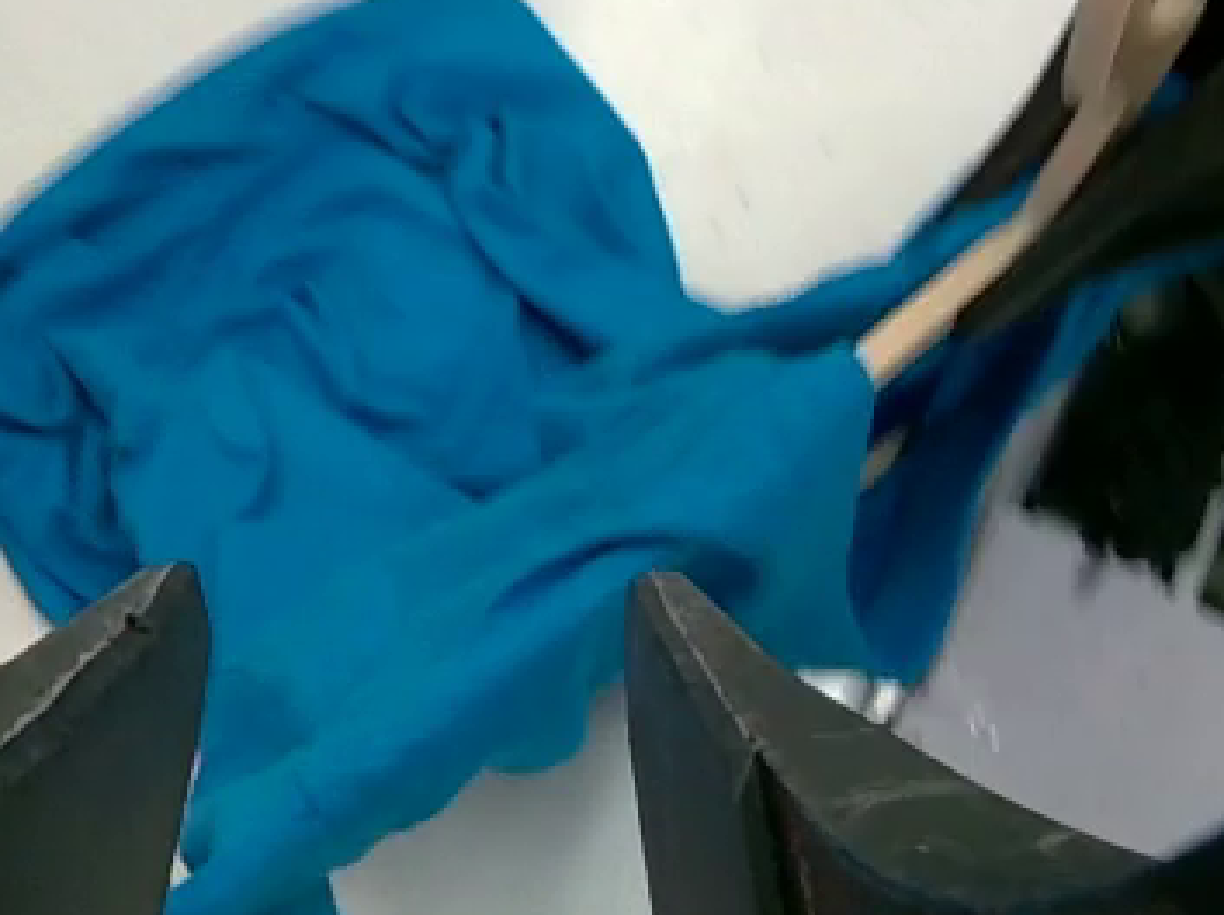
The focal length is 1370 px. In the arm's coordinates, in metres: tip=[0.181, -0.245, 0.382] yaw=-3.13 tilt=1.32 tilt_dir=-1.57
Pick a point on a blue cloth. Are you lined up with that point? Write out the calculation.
Blue cloth: at (341, 337)
Spot straight below the gripper: (392, 779)
Error right in the picture ≈ -0.022 m
Error up in the picture ≈ 0.225 m
Picture right, in the arm's axes = (cos(yaw), sin(yaw)) = (cos(-3.13), sin(-3.13)) = (-1.000, -0.012)
Picture up, in the arm's axes = (-sin(yaw), cos(yaw)) = (0.012, -1.000)
Move = error right × picture right + error up × picture up = -0.022 × (-1.000, -0.012) + 0.225 × (0.012, -1.000) = (0.025, -0.225) m
Goal = tip + move = (0.181, -0.245) + (0.025, -0.225) = (0.206, -0.470) m
Length of the move = √(0.025² + (-0.225)²) = 0.226 m
Lined up (within 0.02 m)? 0.226 ≥ 0.02, so no
